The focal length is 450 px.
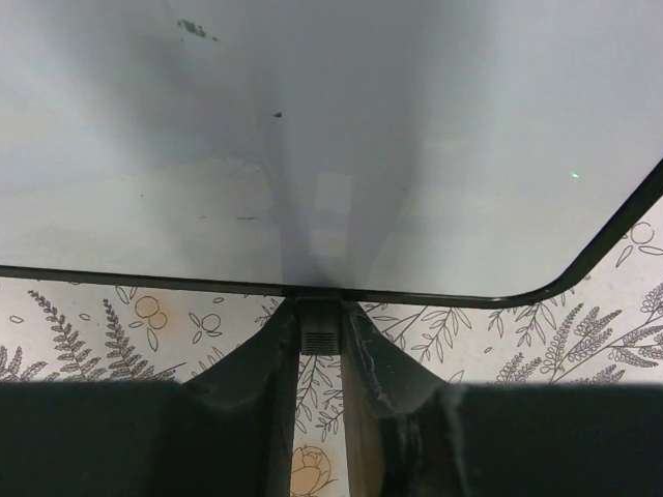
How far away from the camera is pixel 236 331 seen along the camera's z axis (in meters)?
0.161

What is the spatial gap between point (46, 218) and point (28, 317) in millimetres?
81

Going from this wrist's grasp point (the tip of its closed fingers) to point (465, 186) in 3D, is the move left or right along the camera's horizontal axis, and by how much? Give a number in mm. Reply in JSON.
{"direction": "right", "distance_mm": 29}

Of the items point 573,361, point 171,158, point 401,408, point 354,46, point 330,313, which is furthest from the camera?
point 573,361

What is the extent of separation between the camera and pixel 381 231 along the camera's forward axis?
100 millimetres

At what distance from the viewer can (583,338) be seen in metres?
0.161

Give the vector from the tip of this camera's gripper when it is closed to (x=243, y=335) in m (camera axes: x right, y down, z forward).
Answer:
(-0.029, 0.012, 0.012)

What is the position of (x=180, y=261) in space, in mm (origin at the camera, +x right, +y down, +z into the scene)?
(-40, 3, 117)

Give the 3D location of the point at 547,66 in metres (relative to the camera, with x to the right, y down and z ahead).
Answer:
(0.030, -0.025, 0.062)

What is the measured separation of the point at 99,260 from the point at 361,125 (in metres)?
0.084

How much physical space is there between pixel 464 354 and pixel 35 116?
0.144m

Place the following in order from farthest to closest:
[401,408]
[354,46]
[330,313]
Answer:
[330,313]
[354,46]
[401,408]

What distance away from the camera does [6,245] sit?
115mm

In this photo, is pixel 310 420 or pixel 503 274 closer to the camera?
pixel 503 274

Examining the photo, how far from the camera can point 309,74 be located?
65 millimetres

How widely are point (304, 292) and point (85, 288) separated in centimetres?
8.7

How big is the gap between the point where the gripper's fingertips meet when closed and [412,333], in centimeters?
3.6

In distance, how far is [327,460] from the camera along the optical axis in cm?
16.1

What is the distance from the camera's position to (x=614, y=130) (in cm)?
7.1

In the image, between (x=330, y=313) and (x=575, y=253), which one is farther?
(x=330, y=313)

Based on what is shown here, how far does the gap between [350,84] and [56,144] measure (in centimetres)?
5.5

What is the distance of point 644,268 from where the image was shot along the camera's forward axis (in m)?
0.161

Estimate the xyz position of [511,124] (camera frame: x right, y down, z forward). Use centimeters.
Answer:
(2.9, -2.0, 7.2)

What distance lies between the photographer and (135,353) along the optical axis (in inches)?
6.35

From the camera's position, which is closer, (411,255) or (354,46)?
(354,46)

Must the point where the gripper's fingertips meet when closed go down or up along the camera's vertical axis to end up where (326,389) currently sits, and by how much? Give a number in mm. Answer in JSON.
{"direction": "down", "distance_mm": 31}

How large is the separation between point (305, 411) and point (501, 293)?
0.083 m
